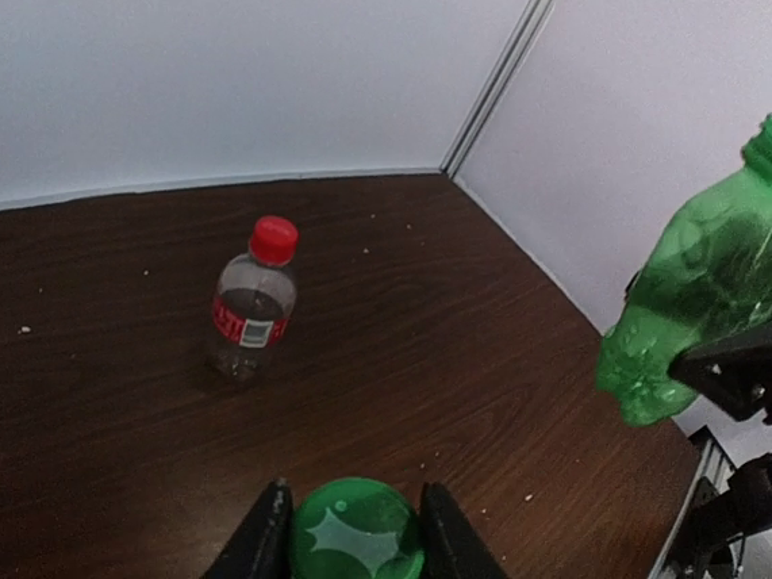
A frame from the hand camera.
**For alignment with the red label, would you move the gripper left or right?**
Left

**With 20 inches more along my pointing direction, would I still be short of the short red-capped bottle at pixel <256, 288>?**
Nope

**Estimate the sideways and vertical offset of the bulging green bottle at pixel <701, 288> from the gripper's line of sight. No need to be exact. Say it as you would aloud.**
Right: five inches / up: one inch

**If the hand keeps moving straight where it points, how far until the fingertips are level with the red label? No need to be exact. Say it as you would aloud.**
Nine inches

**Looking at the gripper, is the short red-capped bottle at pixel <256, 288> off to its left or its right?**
Left

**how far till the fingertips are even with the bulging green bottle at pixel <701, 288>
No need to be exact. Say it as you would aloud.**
Two inches

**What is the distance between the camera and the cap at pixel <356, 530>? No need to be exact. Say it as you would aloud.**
Three inches

